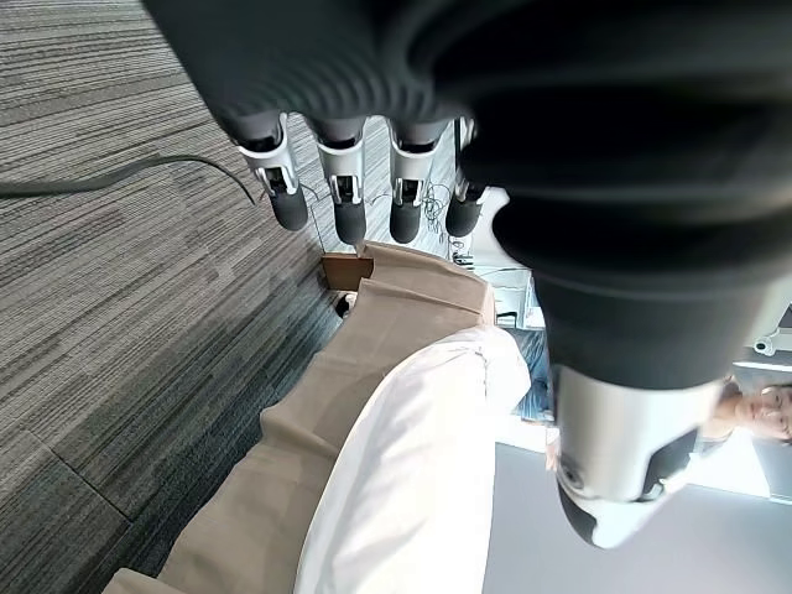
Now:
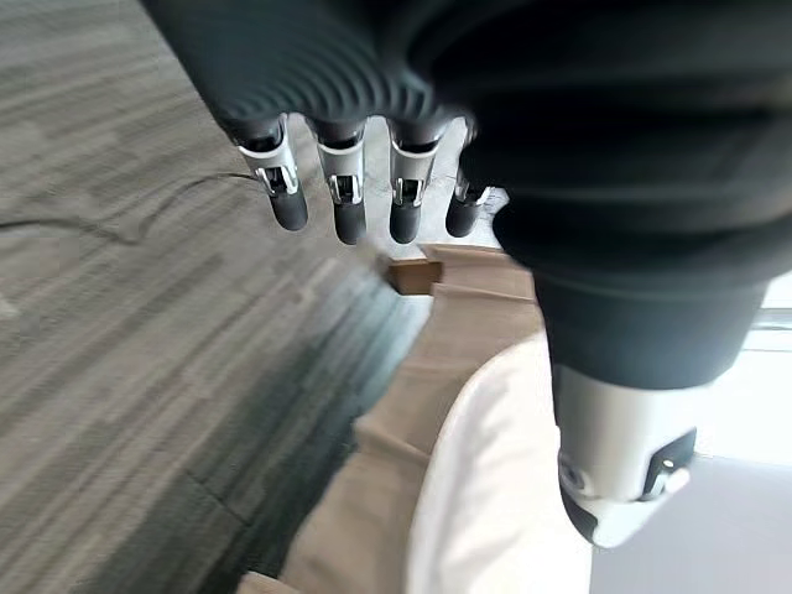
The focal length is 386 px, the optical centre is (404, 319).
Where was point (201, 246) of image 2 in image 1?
[100, 203]
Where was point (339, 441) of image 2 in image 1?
[249, 434]
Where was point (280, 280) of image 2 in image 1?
[194, 253]
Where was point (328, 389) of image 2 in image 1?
[240, 377]
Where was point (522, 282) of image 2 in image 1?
[445, 286]
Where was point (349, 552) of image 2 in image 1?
[239, 547]
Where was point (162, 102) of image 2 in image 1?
[72, 35]
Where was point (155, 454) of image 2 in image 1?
[18, 434]
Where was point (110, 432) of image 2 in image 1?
out of view
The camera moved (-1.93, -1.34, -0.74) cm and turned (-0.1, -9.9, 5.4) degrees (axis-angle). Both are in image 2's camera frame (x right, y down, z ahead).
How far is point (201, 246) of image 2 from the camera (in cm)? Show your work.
In image 1: (100, 203)
Lens distortion: small
Corrected for the turn = (100, 203) rotated by (0.1, 9.9, -5.4) degrees = (188, 238)
Shift in x = 188 - 201 = -13 px
Pixels from centre = 188 - 404 = -216 px
Depth = (focal length * move right - pixels from centre * move ahead) / shift = (386 * (-1.93) - (-216) * (-0.74)) / (-13) = (-744.98 - 159.84) / (-13) = -904.82 / (-13) = 69.6 cm
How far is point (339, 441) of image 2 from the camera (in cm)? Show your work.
In image 1: (249, 434)
Lens distortion: small
Corrected for the turn = (249, 434) rotated by (0.1, 9.9, -5.4) degrees = (333, 438)
Shift in x = 333 - 339 = -6 px, too small to triangulate
Estimated depth ≈ 101.8 cm
